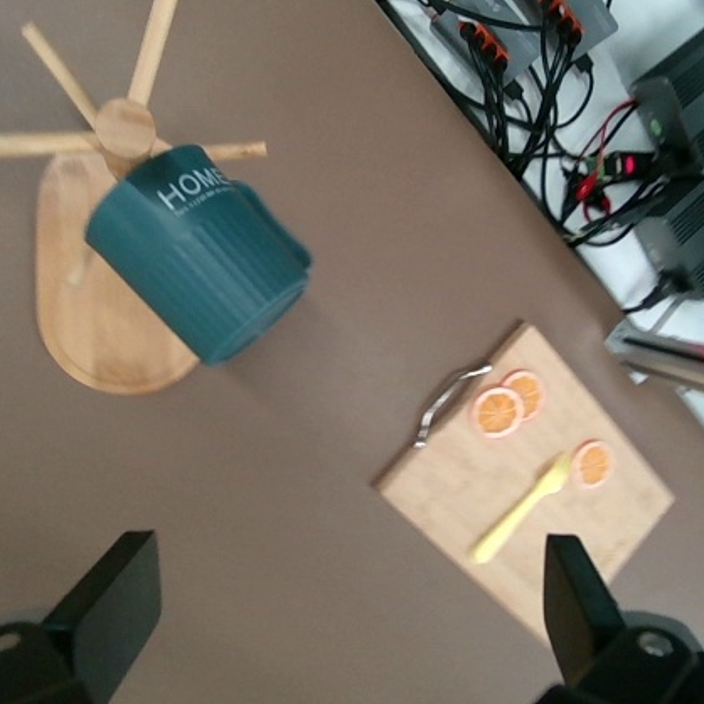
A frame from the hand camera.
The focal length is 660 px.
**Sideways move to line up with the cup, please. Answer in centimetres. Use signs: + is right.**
-8.9

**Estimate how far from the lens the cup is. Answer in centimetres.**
32.8

